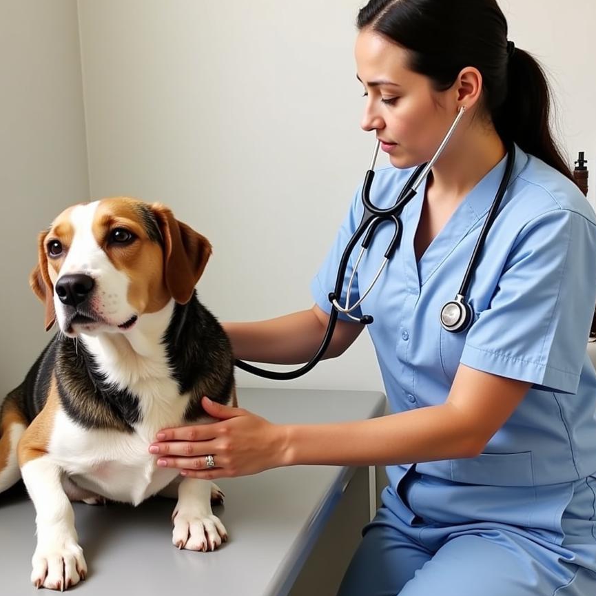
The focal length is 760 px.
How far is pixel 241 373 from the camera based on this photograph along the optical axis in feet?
6.25

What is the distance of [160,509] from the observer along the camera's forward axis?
117cm

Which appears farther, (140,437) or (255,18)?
(255,18)

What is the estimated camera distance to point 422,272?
1.23 m

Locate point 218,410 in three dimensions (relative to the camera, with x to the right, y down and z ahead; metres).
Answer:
(-0.11, 0.16, 1.09)

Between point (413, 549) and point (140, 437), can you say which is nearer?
point (140, 437)

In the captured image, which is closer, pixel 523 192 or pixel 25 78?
pixel 523 192

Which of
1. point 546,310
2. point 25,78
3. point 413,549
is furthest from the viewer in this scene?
point 25,78

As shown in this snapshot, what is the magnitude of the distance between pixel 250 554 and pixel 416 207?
2.05 ft

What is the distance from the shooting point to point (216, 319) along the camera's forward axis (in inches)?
49.5

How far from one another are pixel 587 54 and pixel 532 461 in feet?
3.04

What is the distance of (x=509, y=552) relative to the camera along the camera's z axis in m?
1.12

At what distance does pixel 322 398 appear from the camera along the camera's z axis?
1729mm

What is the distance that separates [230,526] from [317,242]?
85 centimetres

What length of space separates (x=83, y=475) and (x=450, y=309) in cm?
59

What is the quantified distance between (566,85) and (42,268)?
1155mm

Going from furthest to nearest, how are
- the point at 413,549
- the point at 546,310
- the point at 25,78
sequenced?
the point at 25,78 > the point at 413,549 > the point at 546,310

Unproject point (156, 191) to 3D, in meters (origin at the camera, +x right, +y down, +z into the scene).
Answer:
(-0.34, -0.26, 1.85)

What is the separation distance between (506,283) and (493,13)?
1.31ft

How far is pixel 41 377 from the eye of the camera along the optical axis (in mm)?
1238

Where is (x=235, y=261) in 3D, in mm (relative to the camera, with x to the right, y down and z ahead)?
(-151, -88, 1843)

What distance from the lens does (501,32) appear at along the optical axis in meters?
1.14

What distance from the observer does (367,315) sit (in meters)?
1.30
